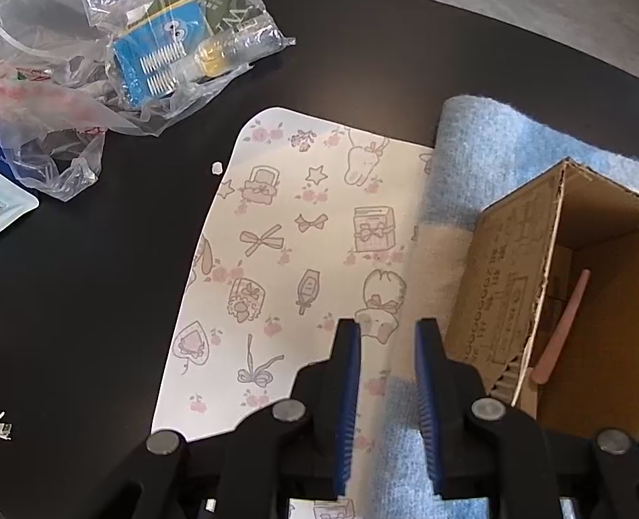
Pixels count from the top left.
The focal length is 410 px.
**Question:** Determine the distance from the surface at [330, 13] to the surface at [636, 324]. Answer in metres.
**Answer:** Roughly 0.415 metres

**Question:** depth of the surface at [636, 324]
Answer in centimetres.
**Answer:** Roughly 20.7 centimetres

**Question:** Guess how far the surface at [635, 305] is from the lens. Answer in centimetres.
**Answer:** Roughly 21.4 centimetres

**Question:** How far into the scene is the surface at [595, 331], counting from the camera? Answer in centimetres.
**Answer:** Roughly 25.1 centimetres

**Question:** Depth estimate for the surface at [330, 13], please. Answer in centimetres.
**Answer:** Roughly 39.3 centimetres

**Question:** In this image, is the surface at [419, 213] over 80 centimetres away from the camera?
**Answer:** No

